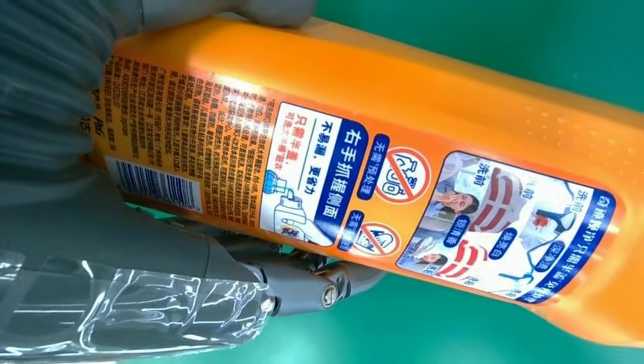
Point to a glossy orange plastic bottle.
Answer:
(424, 114)

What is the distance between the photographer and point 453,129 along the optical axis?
11.4cm

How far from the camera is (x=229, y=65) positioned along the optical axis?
11.7cm

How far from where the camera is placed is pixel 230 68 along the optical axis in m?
0.117

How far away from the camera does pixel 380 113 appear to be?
115 mm
